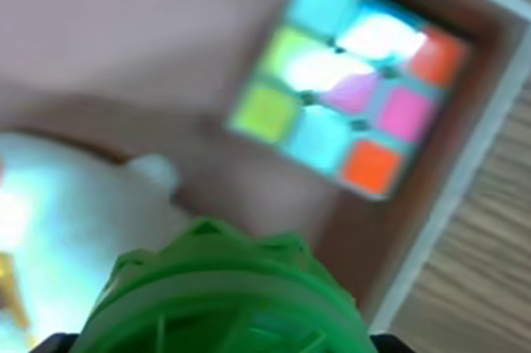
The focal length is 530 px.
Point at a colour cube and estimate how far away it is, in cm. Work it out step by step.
Location: (346, 93)
Endpoints: (309, 166), (392, 1)
Size in pixels = sqrt((392 - 309)^2 + (166 - 1)^2) = 185 px
True size: about 6.0 cm
Depth = focal length * true size / size in pixels = 530 * 6.0 / 185 = 17.2 cm
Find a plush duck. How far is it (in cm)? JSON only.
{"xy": [17, 205], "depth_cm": 18.5}
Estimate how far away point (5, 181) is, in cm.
18.8
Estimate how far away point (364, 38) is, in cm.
17.0
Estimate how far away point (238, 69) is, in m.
0.225
